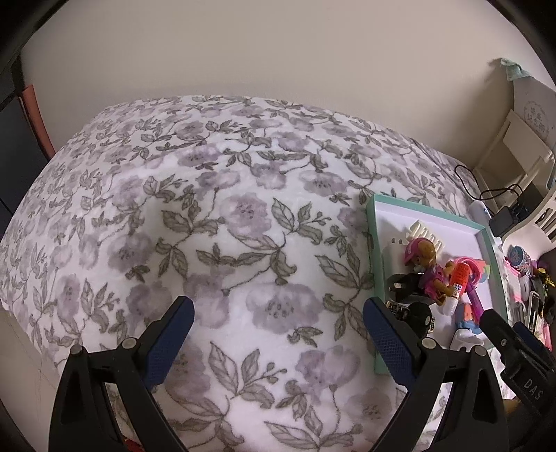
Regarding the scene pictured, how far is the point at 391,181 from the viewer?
316 millimetres

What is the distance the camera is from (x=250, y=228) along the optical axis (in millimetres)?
262

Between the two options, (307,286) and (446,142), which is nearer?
(307,286)

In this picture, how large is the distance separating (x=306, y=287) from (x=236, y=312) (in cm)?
8.1

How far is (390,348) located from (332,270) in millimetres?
167

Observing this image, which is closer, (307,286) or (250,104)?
(307,286)

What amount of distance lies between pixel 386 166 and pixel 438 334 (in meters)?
0.305

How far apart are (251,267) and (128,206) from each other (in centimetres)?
21.5

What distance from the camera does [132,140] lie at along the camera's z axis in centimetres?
35.5

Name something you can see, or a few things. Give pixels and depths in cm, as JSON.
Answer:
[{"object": "tray", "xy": [377, 275], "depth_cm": 22.5}]

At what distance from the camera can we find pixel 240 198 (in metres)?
0.285

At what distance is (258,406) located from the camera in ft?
0.520

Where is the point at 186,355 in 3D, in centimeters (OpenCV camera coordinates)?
(-9.1, 11.7, 17.8)

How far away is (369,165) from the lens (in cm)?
34.7

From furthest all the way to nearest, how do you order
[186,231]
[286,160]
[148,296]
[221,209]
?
[286,160]
[221,209]
[186,231]
[148,296]

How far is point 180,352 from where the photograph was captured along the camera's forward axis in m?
0.179

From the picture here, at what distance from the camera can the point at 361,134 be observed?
0.409 metres

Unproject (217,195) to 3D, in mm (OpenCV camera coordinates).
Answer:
(-83, -60, 285)
